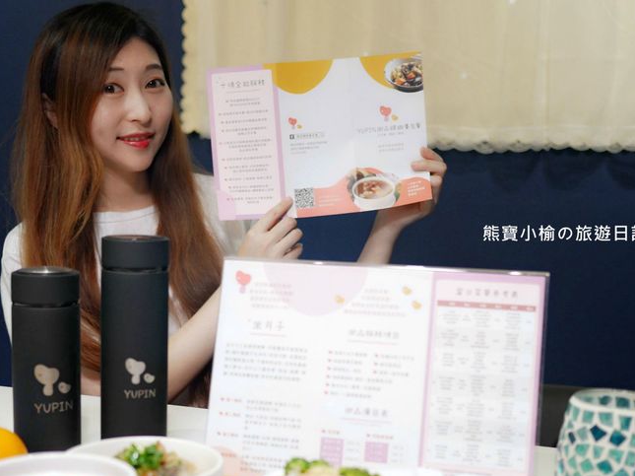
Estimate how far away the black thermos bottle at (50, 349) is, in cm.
95.4
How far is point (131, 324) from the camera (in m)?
0.920
